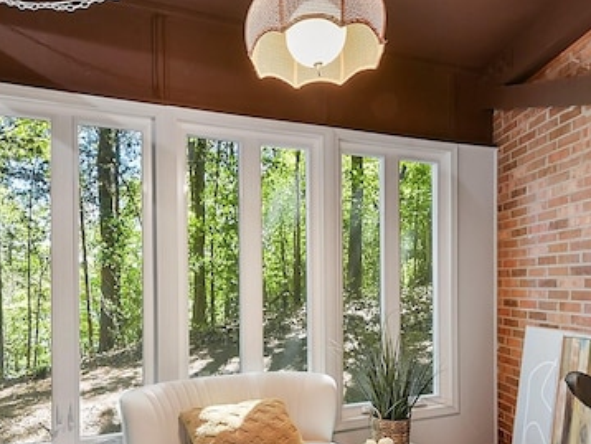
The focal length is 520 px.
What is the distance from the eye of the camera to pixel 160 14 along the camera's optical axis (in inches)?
123

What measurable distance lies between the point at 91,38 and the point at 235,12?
0.86 metres

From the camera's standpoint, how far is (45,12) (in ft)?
9.24

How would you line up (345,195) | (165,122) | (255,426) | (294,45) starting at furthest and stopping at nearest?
(345,195) > (165,122) > (255,426) > (294,45)

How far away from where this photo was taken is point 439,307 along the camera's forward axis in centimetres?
391

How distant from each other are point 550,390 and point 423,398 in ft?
2.86

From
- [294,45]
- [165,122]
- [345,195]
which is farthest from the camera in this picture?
[345,195]

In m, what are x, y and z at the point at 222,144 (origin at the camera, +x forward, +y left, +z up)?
(3.29, 0.47, 0.47)

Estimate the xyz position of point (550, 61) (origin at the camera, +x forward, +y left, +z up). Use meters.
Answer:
(3.77, -1.66, 1.03)

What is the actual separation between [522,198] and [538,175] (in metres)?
0.21

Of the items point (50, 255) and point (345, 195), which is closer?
point (50, 255)

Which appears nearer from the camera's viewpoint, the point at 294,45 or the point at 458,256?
the point at 294,45

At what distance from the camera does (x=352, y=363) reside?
352 centimetres

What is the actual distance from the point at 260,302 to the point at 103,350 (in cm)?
99

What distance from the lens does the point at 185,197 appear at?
121 inches

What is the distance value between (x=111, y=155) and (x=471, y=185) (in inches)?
102

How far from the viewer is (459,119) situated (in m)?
4.09

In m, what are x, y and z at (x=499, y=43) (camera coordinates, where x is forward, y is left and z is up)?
(3.95, -1.39, 1.21)

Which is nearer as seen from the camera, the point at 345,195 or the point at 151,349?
the point at 151,349

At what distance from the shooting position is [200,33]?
3.23 metres

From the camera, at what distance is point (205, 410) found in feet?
8.34

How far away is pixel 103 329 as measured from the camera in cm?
280

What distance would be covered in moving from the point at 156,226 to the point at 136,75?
2.84 ft
